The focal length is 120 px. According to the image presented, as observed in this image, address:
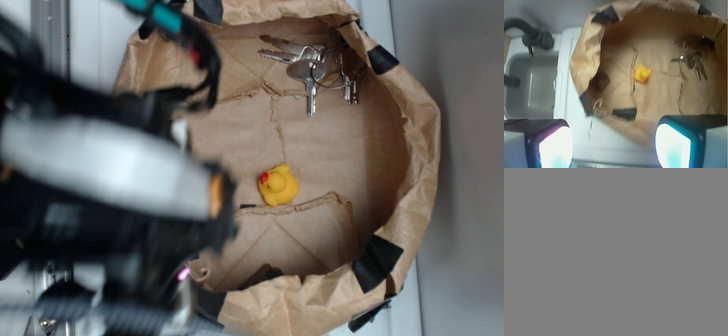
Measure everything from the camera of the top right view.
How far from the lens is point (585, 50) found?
14.9 centimetres

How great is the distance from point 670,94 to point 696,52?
0.106 m

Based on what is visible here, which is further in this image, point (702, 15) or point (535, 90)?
point (535, 90)

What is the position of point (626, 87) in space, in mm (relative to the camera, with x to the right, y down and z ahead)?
(33, 3, 244)

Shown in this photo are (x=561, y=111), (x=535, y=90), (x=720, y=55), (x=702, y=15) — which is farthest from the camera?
(x=535, y=90)

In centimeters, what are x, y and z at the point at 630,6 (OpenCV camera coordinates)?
(2.8, -11.3, 15.7)

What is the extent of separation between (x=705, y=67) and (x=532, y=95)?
0.463 meters

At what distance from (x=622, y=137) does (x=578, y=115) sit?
0.107 m

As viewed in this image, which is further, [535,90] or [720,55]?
[535,90]

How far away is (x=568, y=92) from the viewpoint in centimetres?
26.3

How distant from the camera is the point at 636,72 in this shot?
230 mm

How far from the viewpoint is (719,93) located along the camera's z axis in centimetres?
20.9

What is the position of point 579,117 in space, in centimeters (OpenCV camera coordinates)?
(-6.9, 7.0, 25.3)

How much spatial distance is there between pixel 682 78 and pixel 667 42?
85mm

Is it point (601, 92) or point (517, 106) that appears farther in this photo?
point (517, 106)

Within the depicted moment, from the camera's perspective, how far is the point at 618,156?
233 mm

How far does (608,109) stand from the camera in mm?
242

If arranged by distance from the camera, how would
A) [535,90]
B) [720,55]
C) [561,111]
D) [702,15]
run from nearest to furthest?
[702,15], [720,55], [561,111], [535,90]

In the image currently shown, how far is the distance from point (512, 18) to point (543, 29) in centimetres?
8.4

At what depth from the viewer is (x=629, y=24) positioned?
0.224 m

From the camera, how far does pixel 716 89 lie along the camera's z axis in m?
0.213

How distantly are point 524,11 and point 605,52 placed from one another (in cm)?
20.9

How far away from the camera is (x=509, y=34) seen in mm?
317
